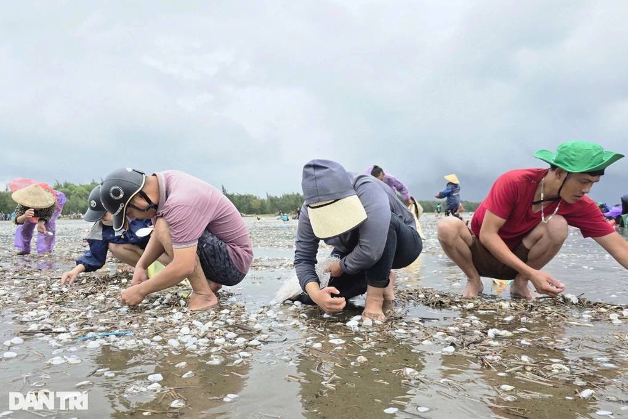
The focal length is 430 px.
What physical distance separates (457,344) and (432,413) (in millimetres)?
1123

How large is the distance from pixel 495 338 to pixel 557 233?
181cm

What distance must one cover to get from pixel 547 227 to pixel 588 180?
2.43ft

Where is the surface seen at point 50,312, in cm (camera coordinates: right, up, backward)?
(-257, -101, -418)

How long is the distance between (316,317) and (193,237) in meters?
1.38

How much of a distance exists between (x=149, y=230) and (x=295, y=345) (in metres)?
3.12

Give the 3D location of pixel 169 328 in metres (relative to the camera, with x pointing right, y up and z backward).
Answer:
(-1.23, -1.00, -3.62)

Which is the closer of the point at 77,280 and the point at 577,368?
the point at 577,368

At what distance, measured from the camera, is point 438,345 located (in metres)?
3.09

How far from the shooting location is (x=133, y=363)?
9.06ft

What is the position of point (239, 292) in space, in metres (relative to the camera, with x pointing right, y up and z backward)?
(-0.93, -1.03, -5.34)

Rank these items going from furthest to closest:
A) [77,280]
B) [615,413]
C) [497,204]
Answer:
[77,280] → [497,204] → [615,413]

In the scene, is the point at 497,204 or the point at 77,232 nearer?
the point at 497,204

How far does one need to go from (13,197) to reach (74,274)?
5533 millimetres

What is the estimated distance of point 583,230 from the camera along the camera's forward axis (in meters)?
4.52

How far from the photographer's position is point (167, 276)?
4012mm

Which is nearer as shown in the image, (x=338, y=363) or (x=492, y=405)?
(x=492, y=405)

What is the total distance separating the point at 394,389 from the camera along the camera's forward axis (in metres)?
2.37

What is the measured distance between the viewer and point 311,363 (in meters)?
2.77

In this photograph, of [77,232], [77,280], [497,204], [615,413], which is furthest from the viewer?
[77,232]

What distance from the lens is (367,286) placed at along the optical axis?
416 centimetres

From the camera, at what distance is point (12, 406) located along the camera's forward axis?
2.17 m

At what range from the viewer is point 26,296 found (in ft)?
16.4
